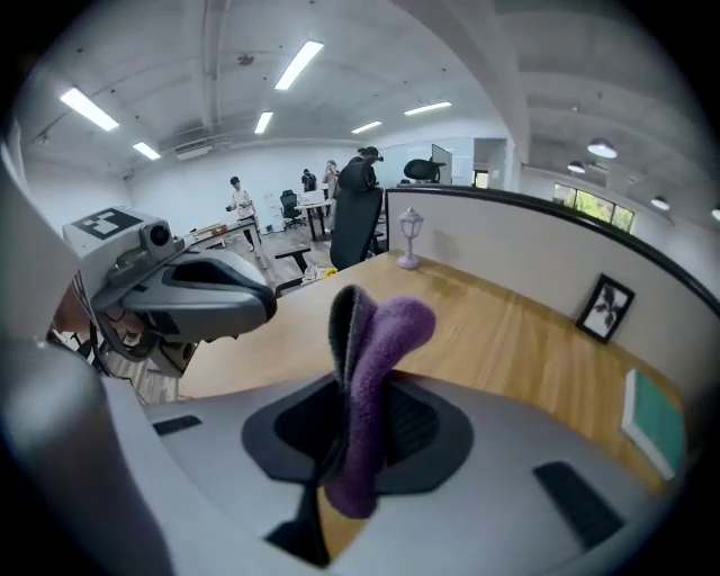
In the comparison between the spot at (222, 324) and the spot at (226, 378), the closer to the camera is the spot at (222, 324).
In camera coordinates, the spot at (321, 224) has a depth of 3.66 meters.
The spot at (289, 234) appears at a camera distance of 4.06 meters.
